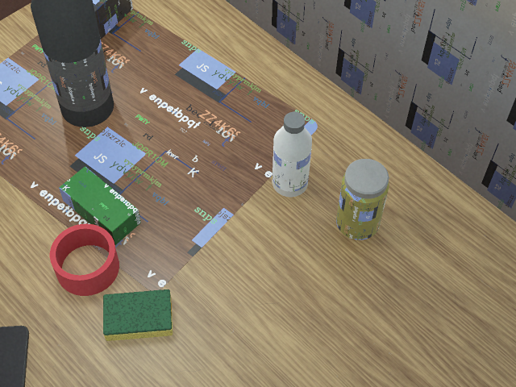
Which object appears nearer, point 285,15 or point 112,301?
point 112,301

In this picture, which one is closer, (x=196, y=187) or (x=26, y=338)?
(x=26, y=338)

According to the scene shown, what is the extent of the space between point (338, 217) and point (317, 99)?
0.830 ft

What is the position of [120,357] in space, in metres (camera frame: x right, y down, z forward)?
(-0.189, 0.226, 1.171)

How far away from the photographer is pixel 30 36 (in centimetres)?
150.3

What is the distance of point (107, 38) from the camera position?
1.501 m

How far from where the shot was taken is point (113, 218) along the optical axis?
1249mm

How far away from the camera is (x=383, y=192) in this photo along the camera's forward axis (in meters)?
1.185

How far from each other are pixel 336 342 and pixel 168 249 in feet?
0.934

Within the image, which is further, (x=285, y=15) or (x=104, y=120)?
(x=285, y=15)

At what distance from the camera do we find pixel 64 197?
1.293 m

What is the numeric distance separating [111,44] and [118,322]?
0.547 meters

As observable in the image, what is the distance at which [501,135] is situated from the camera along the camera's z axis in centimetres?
151.8

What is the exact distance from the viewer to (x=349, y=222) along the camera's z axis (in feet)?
4.064

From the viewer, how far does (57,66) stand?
127.4 centimetres

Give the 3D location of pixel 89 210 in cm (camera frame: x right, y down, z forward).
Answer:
(-24.9, 2.4, 125.6)

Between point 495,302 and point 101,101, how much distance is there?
2.231ft
